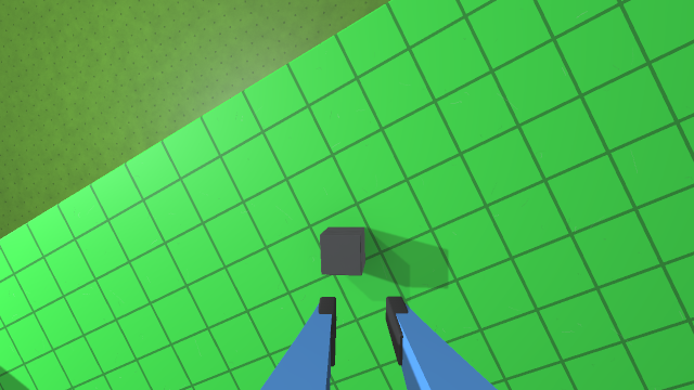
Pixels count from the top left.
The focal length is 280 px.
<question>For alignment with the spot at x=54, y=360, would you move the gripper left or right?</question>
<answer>left</answer>
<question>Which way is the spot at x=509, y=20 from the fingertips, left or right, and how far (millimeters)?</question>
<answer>right 125</answer>
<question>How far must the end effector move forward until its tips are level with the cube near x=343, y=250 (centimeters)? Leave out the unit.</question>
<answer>8.8</answer>
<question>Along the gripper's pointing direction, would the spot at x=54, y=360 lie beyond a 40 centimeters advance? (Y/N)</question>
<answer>N</answer>
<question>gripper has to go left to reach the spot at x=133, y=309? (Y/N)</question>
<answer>Y</answer>
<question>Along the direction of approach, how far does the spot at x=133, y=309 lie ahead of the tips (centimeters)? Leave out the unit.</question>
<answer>16.1</answer>
